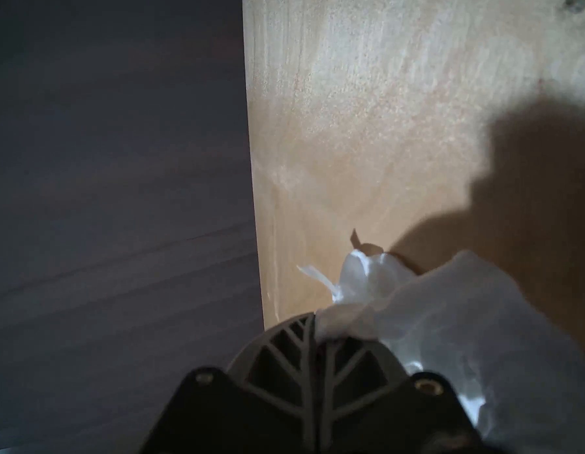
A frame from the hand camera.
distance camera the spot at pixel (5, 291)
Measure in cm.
76.1 cm or so.
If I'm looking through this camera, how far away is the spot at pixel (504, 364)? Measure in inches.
The depth is 2.7 in.
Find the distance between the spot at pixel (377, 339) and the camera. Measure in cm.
Roughly 9.9 cm from the viewpoint.
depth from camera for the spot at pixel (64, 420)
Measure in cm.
I'd say 121.9 cm.
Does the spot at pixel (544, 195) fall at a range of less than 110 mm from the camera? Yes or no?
yes
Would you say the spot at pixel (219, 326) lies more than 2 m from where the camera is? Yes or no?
no
